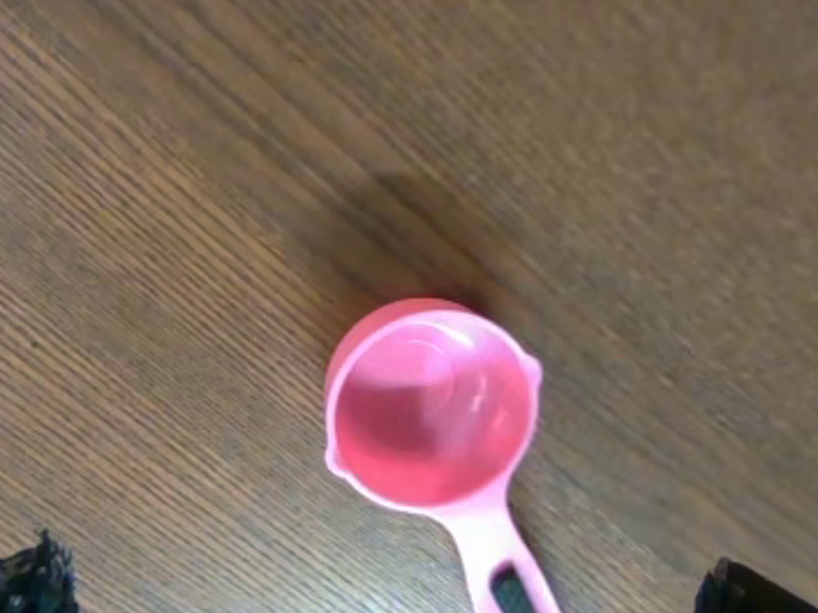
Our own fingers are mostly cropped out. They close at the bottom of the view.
Laterally, the pink scoop at pixel (433, 375) lies away from the gripper tips by 1 centimeter right.
Moving straight along its axis, the tool tip reaches the level of the pink scoop at pixel (433, 375) after 9 centimeters.
